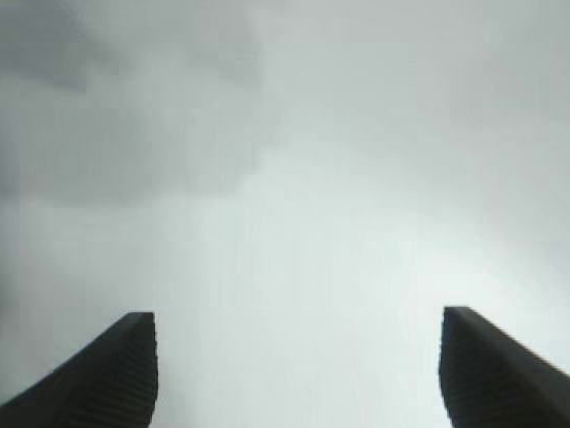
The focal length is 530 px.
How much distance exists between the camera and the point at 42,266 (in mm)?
283

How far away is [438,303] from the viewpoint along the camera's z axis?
288 millimetres

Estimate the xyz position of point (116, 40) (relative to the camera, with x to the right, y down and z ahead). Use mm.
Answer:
(-83, -85, 263)

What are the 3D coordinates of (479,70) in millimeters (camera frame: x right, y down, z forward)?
(98, -73, 269)

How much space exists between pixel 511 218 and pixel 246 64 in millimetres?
160

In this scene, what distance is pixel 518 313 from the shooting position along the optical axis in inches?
11.40

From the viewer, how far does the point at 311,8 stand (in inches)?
10.31

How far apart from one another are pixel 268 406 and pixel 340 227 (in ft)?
0.36

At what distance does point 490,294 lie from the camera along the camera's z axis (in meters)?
0.29

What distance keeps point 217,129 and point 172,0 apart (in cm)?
6.5

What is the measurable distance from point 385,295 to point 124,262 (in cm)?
14.1

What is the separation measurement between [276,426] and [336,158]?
0.503 feet

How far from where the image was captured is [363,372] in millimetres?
295

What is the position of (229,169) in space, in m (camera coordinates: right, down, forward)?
(-0.029, -0.023, 0.274)

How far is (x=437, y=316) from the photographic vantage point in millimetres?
289

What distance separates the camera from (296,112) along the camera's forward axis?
0.884 feet

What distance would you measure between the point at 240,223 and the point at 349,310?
76 millimetres

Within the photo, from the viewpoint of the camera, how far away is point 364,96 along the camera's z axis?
10.60 inches
